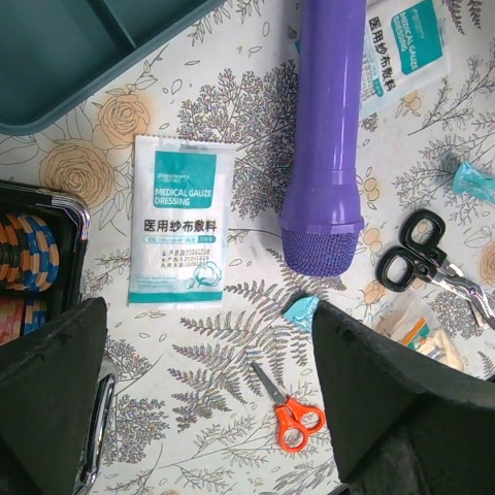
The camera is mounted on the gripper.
Left/right direction to push the gauze sachet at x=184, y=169 to the tray at x=23, y=57: left.
On the horizontal axis of the image, the purple torch is positioned relative to the gripper on the right.
Considering only the image's vertical axis, the way the purple torch lies from the tray at x=23, y=57 is down.
In image terms, the vertical direction the gauze sachet must move to reach the tray at x=23, y=57 is up.
